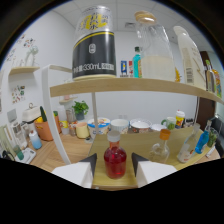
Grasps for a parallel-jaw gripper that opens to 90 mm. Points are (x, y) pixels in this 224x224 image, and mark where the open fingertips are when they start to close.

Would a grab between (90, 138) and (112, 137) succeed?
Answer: No

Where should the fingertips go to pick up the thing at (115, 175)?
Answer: [[93, 155], [136, 147]]

